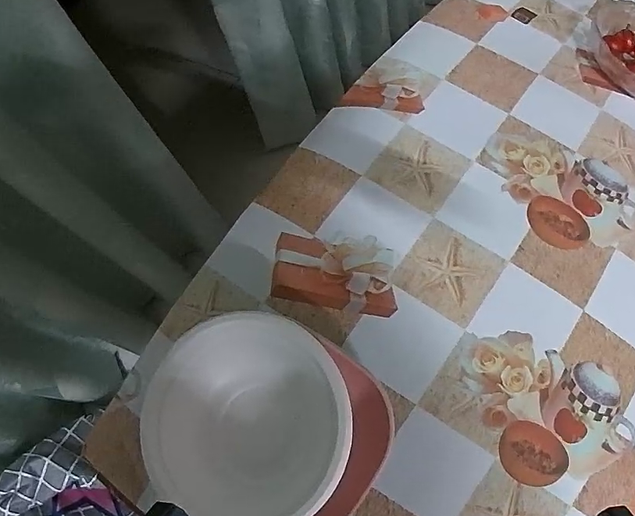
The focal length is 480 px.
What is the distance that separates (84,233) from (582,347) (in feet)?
2.328

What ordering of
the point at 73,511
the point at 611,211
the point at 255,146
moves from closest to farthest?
the point at 611,211 < the point at 73,511 < the point at 255,146

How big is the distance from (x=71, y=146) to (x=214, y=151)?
1.770ft

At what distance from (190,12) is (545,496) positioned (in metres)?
1.596

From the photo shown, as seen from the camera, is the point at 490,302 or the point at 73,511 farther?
the point at 73,511

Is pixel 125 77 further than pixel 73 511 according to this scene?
Yes

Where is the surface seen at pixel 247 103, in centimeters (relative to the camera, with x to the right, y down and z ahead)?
(-18.8, -41.0, 122.2)

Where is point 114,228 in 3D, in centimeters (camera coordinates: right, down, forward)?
(-34.1, -6.3, 76.7)

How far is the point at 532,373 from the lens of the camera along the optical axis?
1.008 feet

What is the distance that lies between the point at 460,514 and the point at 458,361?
0.351 feet

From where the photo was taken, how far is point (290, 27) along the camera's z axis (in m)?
0.919

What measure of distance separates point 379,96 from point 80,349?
68.4 centimetres

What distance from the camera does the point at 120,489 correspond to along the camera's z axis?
33.5 cm

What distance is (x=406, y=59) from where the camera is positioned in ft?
1.404

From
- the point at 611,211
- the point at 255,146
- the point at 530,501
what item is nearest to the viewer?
the point at 530,501

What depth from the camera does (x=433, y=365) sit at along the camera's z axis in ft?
1.058

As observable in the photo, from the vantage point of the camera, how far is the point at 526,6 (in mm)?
441

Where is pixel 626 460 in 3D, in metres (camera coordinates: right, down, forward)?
(0.219, 0.136, 0.269)

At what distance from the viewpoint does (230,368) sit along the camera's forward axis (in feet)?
1.111

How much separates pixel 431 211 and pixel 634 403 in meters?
0.212

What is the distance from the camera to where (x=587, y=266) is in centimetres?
32.8

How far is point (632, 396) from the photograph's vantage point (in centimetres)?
28.6

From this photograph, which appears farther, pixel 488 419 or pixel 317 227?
pixel 317 227
